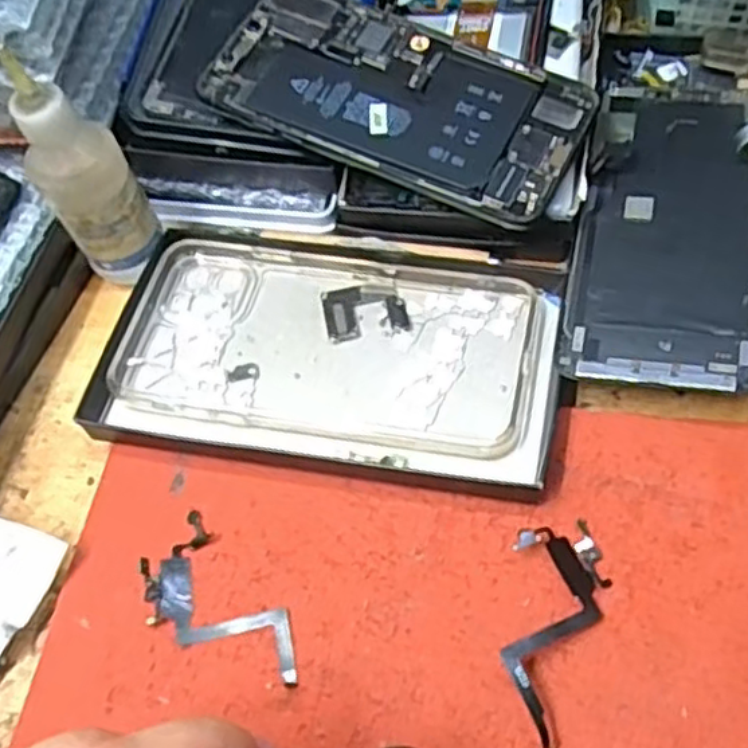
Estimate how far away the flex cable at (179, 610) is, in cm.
29.1
